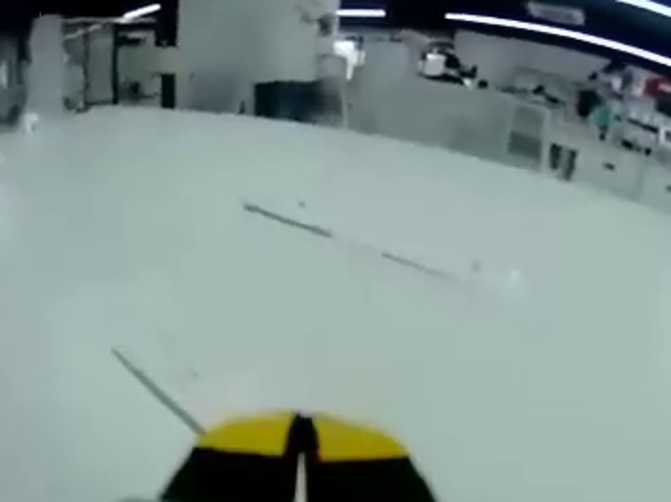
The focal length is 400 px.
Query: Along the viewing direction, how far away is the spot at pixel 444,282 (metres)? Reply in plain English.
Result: 0.297 m, roughly.
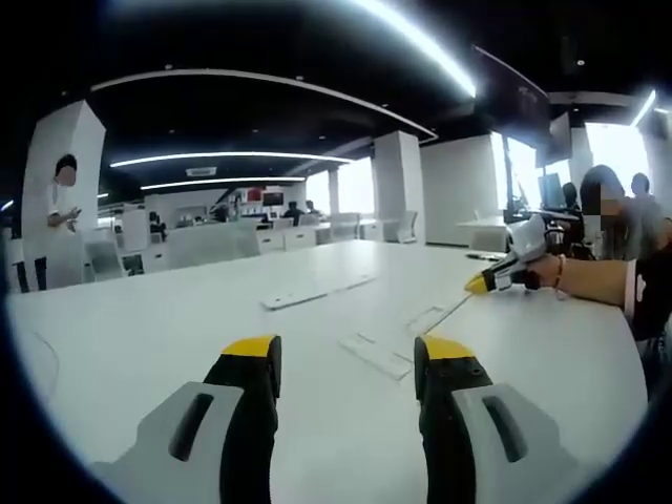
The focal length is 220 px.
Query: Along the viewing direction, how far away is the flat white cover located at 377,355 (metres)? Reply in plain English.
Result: 0.261 m, roughly.
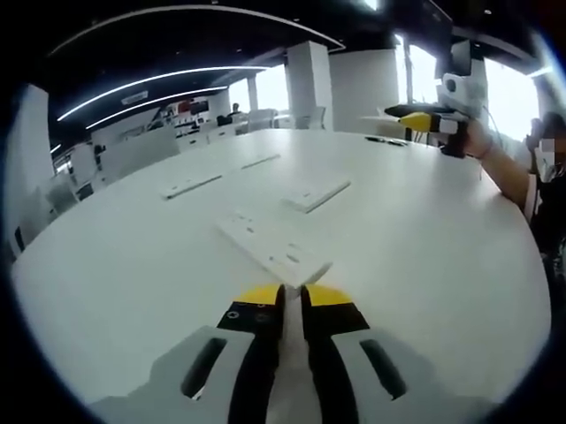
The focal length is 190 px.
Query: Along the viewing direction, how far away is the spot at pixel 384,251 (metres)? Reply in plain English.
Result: 0.160 m, roughly.
